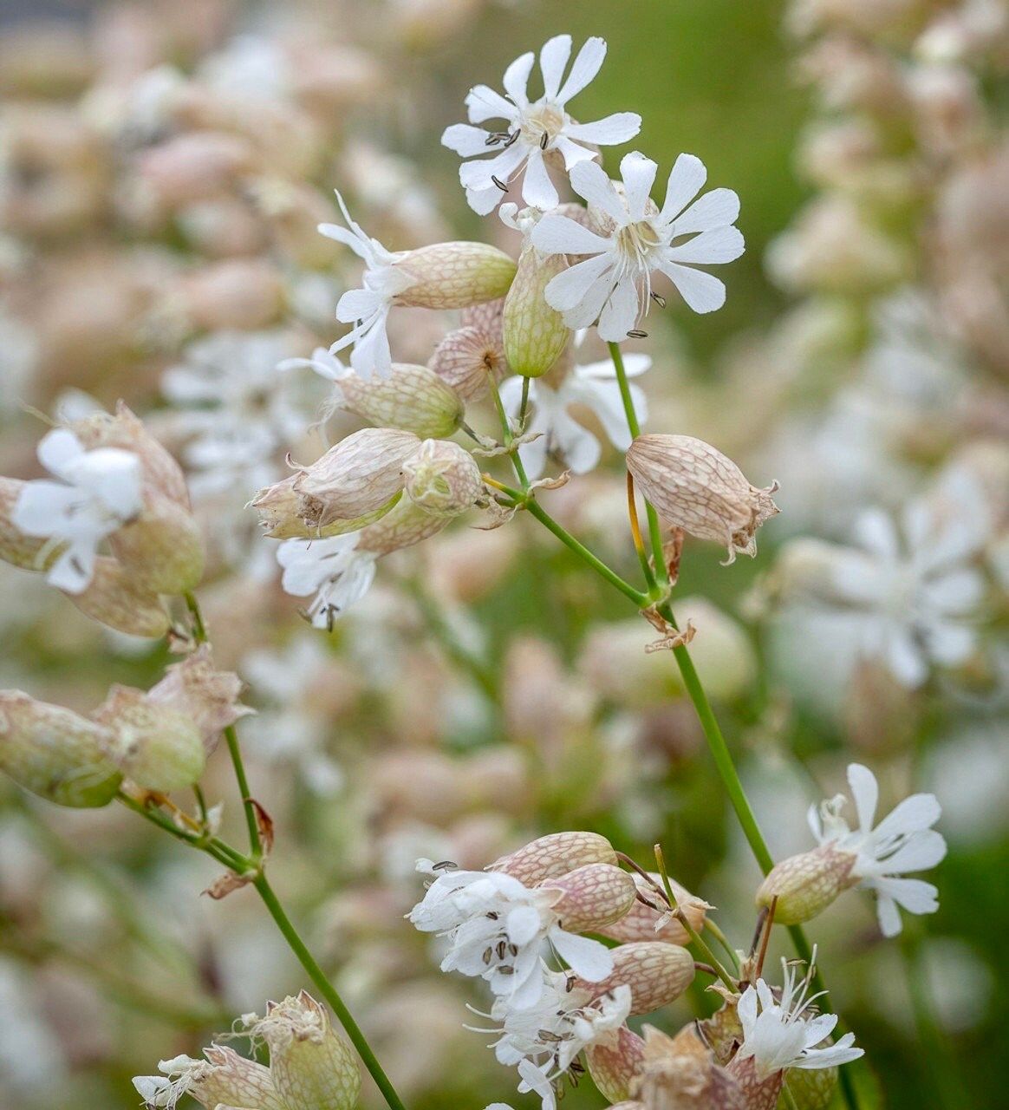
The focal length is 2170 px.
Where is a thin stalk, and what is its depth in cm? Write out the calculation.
Position in the image: (232, 745)
Edges: (190, 591), (261, 858)
Size in the image = sqrt((261 - 190)^2 + (858 - 591)^2) = 276 px
True size ≈ 2.6 cm
Distance from the camera = focal length * true size / size in the image = 2170 * 2.6 / 276 = 20.4 cm
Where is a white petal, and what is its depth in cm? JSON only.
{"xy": [709, 246], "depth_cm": 19.9}
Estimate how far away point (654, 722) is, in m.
0.293
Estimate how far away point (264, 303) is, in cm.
30.4
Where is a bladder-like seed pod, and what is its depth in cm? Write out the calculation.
Position in the image: (700, 491)
Edges: (632, 443), (756, 528)
Size in the image = sqrt((756 - 632)^2 + (528 - 443)^2) = 150 px
True size ≈ 1.4 cm
Distance from the camera = focal length * true size / size in the image = 2170 * 1.4 / 150 = 20.3 cm
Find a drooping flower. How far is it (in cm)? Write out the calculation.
Position in the image: (638, 244)
Edges: (547, 286), (738, 198)
Size in the image = sqrt((738 - 547)^2 + (286 - 198)^2) = 210 px
True size ≈ 1.9 cm
Distance from the camera = focal length * true size / size in the image = 2170 * 1.9 / 210 = 19.6 cm
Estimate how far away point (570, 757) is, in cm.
29.7
